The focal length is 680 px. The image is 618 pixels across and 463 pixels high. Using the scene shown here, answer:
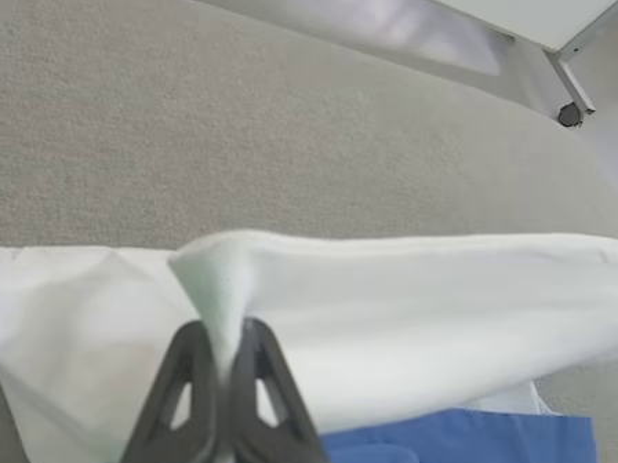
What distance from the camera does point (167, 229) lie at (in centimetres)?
29.5

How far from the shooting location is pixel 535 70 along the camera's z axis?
1.829 metres

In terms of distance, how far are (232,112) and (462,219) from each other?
0.593 feet

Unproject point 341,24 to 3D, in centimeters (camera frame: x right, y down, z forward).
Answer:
(5.1, -38.2, 131.7)

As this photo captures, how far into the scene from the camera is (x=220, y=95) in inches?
14.85

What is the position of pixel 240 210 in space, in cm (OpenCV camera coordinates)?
(-3.5, -1.1, 33.3)

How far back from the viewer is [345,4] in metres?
1.367

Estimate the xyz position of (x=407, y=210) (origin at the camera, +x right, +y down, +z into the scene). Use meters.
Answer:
(0.057, -0.013, 0.432)

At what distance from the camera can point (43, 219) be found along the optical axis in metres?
0.257

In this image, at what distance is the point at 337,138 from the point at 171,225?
0.158 metres

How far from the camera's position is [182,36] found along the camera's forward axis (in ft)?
1.274

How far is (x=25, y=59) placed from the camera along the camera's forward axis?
0.989 ft

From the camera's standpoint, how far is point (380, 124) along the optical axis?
473 mm

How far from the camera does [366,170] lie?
0.427 m
